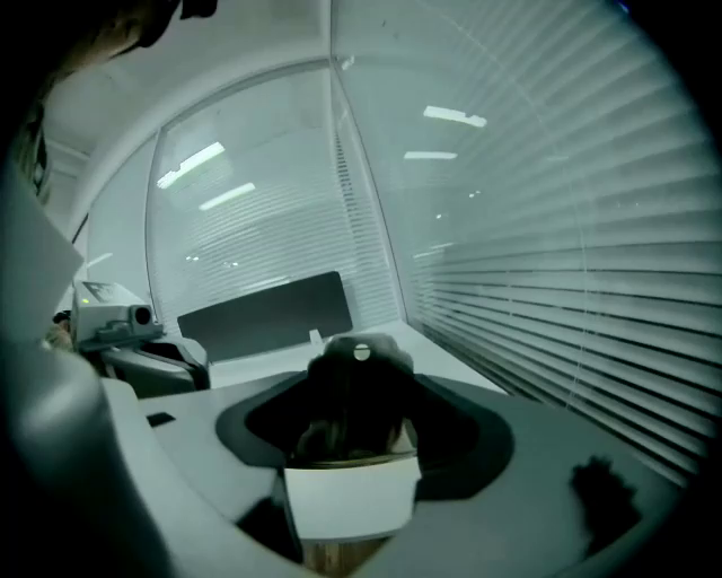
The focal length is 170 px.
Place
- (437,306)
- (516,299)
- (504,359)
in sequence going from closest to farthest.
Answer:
1. (516,299)
2. (504,359)
3. (437,306)

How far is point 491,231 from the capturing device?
0.219m

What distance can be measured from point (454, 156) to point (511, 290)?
24.3cm

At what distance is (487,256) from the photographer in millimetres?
240

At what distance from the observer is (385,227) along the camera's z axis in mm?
636

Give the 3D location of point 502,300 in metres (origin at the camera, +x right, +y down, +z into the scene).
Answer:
(0.225, 0.023, 0.228)

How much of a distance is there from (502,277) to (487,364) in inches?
7.21

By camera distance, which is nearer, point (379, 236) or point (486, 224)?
point (486, 224)

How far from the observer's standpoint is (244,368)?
51.6 cm

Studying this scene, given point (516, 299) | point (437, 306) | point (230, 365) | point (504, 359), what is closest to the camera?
point (516, 299)

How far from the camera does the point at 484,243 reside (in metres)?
0.240

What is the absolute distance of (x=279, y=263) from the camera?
61.5 centimetres

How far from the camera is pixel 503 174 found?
6.34 inches

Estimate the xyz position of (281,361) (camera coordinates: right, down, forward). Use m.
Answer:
(-0.270, 0.252, 0.513)

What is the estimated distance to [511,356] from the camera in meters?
0.219

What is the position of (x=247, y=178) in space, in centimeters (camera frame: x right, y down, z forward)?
(-48.8, -45.9, 57.5)

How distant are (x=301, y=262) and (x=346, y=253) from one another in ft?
0.575

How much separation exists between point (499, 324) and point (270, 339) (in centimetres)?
69.8

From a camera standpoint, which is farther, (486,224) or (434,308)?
(434,308)

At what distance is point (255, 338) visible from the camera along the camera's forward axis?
0.589 meters

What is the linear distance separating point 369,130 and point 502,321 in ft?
2.409

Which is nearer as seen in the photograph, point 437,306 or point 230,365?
point 437,306

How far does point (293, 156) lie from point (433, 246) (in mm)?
677
